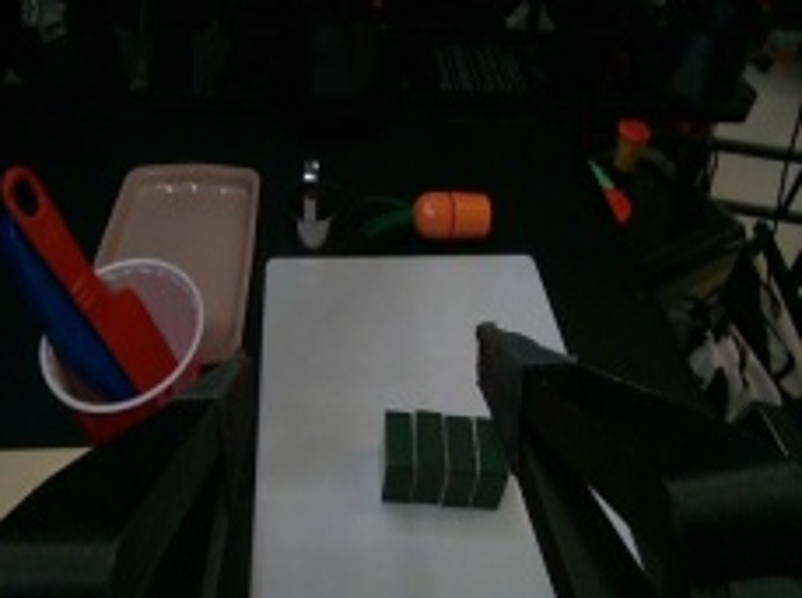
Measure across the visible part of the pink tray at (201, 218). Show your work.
True size ≈ 14.1 cm
Edges: (100, 251), (250, 268)
Apparent size = √((250 − 100)² + (268 − 251)²) = 151 px
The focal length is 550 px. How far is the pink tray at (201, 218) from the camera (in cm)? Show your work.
Depth = focal length × true size ÷ apparent size = 550 × 14.1 ÷ 151 = 51.4 cm
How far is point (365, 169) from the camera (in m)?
0.622
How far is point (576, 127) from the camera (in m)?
0.701
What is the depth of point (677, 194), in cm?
92.5
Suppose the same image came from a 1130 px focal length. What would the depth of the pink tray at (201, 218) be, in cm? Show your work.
Depth = focal length × true size ÷ apparent size = 1130 × 14.1 ÷ 151 = 105.5 cm
